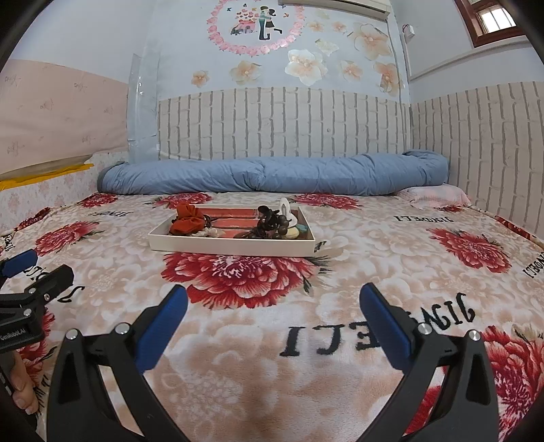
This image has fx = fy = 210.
(1) I want to know how far the surface at (157, 275) is from the camera. Report lengths in inches. Reply in plain English.
Solution: Seen from the camera, the surface at (157, 275) lies at a depth of 11.8 inches.
(2) Tell me the distance from the viewpoint to the surface at (435, 186). Report lengths in inches. Reply in plain English.
Solution: From the look of it, the surface at (435, 186) is 31.2 inches from the camera.
(3) distance camera the surface at (393, 337)
Report lengths in inches. Reply in plain English.
Solution: The surface at (393, 337) has a depth from the camera of 2.6 inches.
